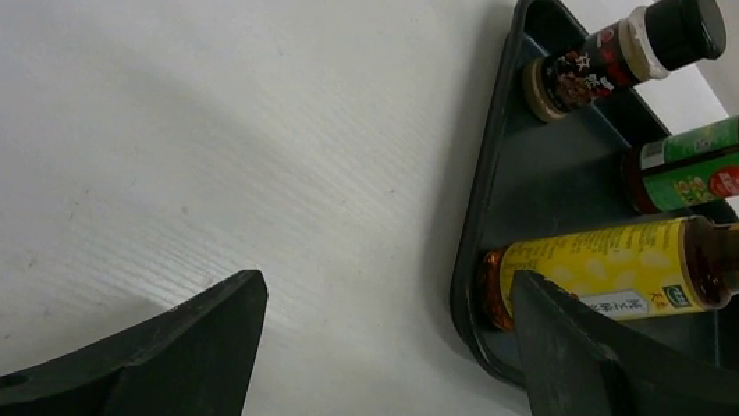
State the lateral offset of the black tray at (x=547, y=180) with respect to the gripper tips.
Answer: right 4 inches
Is the gripper going to be short of the black tray even after moving 12 inches in the direction it points? (Y/N)
Answer: N
Tell me the sideways distance I'd have to cover to line up with the dark-labelled condiment bottle at (x=678, y=32).
Answer: right 6 inches
